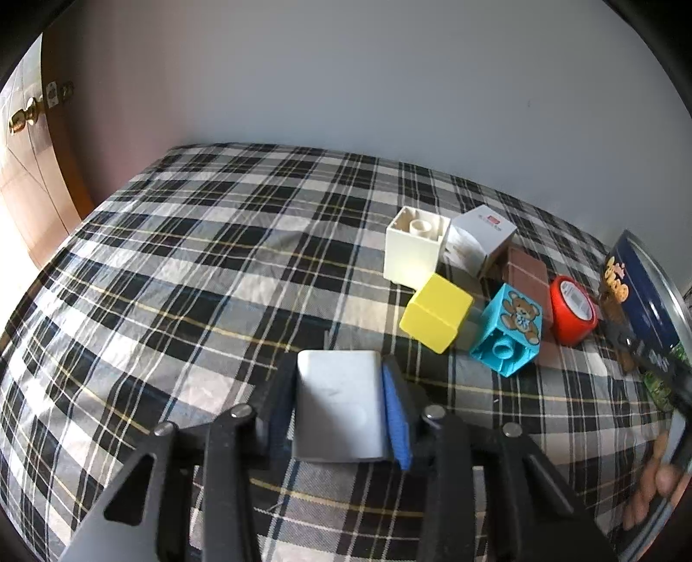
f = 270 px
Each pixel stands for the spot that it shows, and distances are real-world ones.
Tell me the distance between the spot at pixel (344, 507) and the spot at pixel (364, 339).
8.8 cm
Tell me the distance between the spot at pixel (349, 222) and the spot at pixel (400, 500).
19.4 cm
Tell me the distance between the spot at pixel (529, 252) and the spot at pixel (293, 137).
32.7 cm
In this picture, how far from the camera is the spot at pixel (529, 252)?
21.8 cm
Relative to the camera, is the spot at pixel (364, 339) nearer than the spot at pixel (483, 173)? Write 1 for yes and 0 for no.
1
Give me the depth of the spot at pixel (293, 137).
31.7 cm
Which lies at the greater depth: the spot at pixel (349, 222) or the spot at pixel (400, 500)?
the spot at pixel (349, 222)
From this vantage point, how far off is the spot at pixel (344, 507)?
8.7 cm
